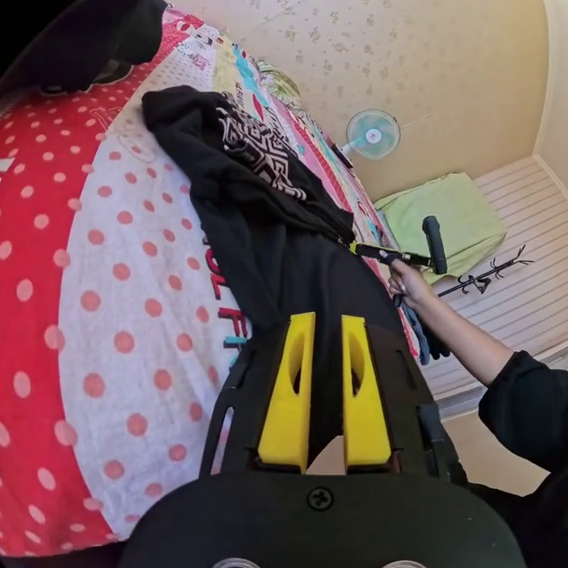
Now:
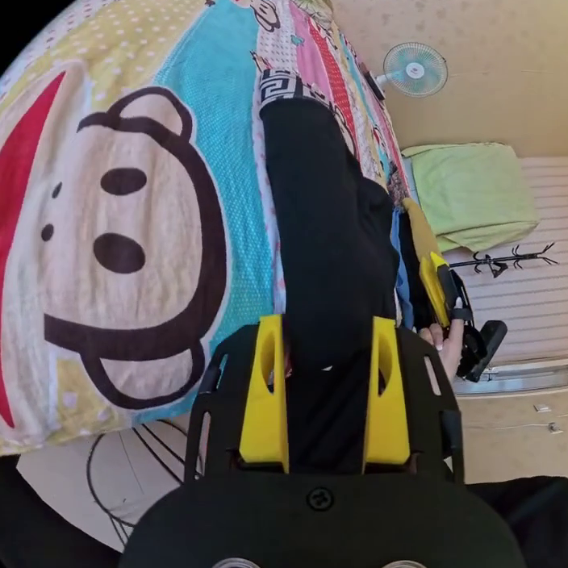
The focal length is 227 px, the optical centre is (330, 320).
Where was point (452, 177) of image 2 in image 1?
[421, 217]
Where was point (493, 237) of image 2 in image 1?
[470, 258]
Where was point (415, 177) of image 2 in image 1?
[390, 226]
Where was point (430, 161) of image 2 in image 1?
[399, 208]
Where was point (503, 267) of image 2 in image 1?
[487, 282]
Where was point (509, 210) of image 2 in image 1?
[478, 231]
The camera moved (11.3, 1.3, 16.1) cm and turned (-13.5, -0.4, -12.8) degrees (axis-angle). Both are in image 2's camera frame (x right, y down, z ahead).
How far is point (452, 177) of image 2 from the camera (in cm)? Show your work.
Same point in image 1: (421, 217)
Lens distortion: too large to triangulate
Estimated depth ≈ 159.1 cm
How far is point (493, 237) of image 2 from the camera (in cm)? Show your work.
Same point in image 1: (470, 258)
Lens distortion: too large to triangulate
Estimated depth ≈ 168.0 cm
